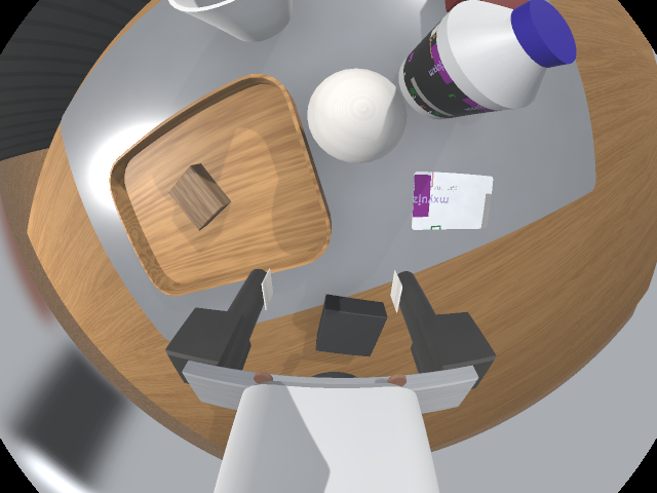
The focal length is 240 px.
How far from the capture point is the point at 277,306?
24.8 centimetres

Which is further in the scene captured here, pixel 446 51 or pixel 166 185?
pixel 166 185

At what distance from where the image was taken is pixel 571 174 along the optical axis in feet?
0.563

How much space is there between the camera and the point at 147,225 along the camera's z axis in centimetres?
20.9

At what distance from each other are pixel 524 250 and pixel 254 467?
0.312 metres

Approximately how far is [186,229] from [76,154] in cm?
22.9

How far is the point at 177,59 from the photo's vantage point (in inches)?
5.60

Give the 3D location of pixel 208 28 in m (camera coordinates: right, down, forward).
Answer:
(-0.111, -0.202, 0.131)

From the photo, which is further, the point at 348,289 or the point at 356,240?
the point at 348,289

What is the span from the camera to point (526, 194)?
189 millimetres

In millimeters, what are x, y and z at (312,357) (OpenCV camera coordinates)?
(-21, 144, 283)

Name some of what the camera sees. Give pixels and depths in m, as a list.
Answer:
- box (350, 326): 0.223 m
- card (451, 200): 0.196 m
- tray (246, 172): 0.188 m
- block (199, 196): 0.177 m
- bottle (482, 61): 0.066 m
- ball (356, 115): 0.114 m

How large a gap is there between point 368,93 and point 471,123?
125mm

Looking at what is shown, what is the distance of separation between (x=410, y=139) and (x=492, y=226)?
0.415 ft

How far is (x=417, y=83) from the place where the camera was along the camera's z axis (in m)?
0.127

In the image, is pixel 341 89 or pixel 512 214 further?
pixel 512 214

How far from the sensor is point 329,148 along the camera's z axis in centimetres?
13.9

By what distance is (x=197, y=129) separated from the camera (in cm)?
17.1
